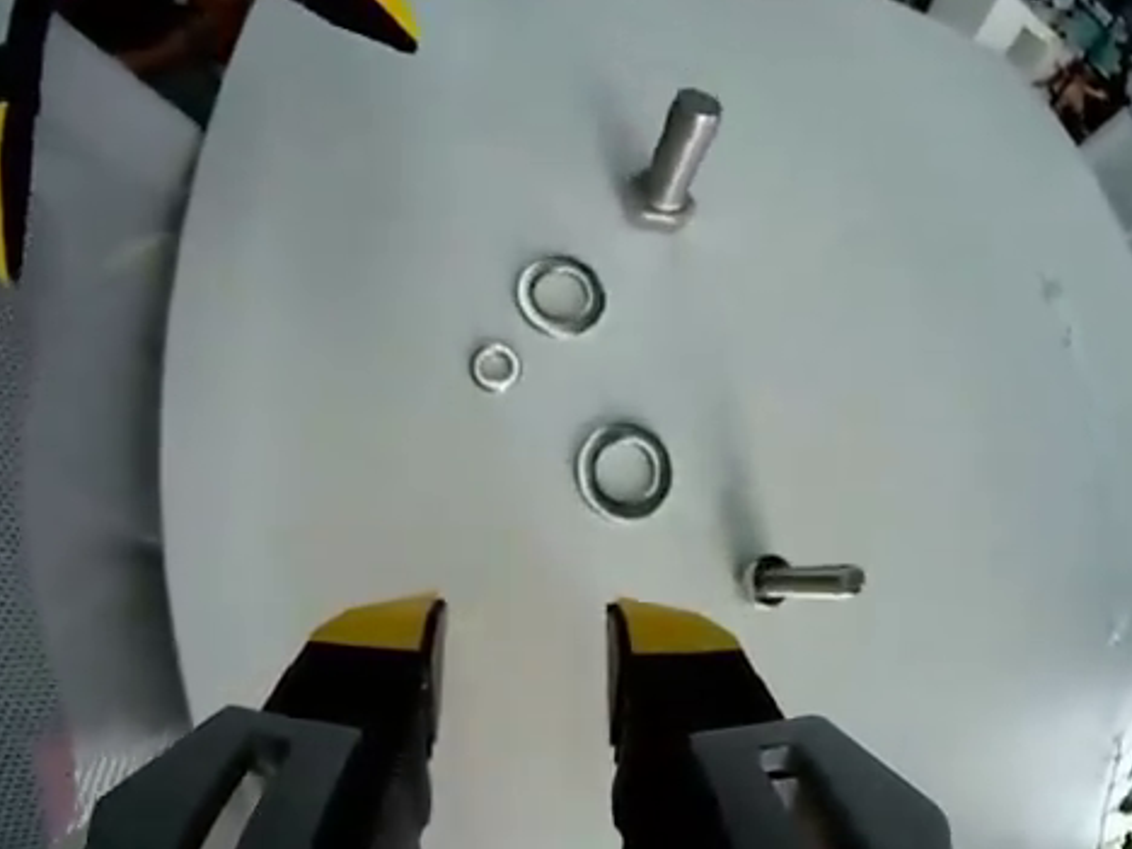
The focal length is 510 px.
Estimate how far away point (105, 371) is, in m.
0.180
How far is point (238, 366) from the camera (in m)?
0.188
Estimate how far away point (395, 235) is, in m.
0.209
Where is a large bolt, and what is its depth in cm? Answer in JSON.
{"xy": [659, 201], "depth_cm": 20.0}
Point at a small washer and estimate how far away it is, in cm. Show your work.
Pixel: (550, 267)
Edge pixels: (516, 297), (603, 297)
Apparent size = 603 - 516 = 87 px
True size ≈ 3.4 cm
Distance from the camera = focal length × true size / apparent size = 510 × 3.4 / 87 = 19.9 cm
